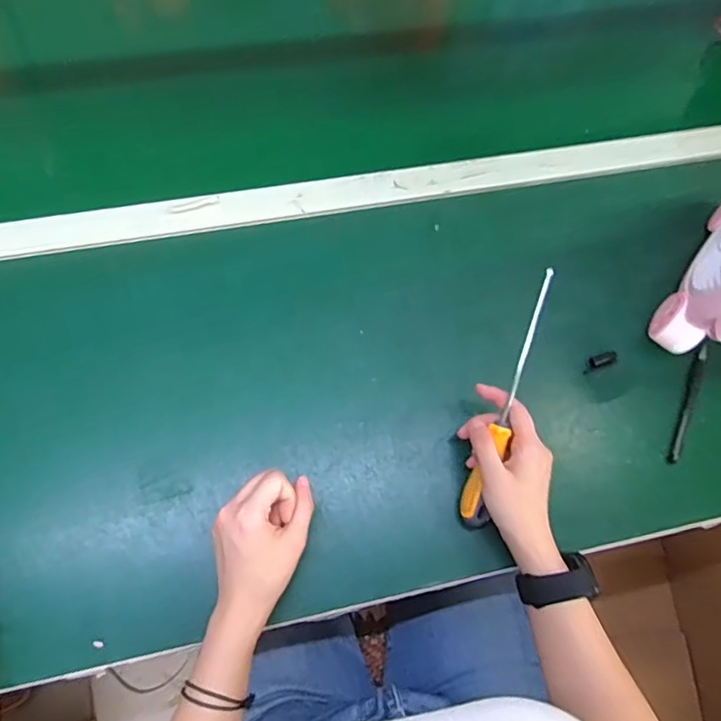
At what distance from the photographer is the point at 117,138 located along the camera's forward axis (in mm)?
1047

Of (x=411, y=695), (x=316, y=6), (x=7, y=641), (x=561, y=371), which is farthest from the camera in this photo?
(x=316, y=6)

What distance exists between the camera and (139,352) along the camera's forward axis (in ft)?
1.790

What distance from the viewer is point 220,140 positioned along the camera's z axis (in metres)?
1.132

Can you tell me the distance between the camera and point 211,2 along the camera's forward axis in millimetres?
967

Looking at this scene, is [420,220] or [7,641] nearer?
[7,641]

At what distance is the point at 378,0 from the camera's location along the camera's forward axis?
99.0 cm

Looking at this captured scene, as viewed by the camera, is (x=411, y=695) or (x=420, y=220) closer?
(x=411, y=695)

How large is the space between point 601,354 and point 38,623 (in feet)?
1.897

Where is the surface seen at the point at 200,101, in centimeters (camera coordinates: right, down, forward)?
(-30.9, -50.0, 107.7)

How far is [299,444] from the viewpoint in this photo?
0.537 m

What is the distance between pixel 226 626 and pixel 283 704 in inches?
8.20

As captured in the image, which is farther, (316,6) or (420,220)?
(316,6)

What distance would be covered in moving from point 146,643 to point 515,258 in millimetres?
516

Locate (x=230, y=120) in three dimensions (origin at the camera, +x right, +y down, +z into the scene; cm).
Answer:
(-25.9, -47.8, 111.0)

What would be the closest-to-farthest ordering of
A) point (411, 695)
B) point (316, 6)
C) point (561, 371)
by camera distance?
point (411, 695) < point (561, 371) < point (316, 6)

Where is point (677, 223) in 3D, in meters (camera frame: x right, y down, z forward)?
(0.360, -0.156, 0.645)

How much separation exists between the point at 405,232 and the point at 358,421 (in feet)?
0.717

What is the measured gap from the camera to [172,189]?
114.6 cm

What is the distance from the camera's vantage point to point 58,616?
18.51 inches

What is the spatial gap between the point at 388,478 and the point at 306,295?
200 mm

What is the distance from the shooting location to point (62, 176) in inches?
40.19

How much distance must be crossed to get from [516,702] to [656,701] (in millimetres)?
1026
